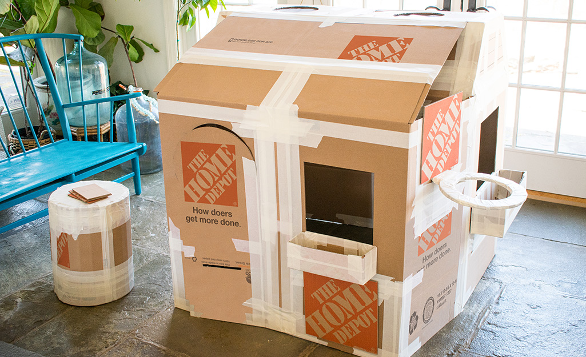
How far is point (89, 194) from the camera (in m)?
2.076
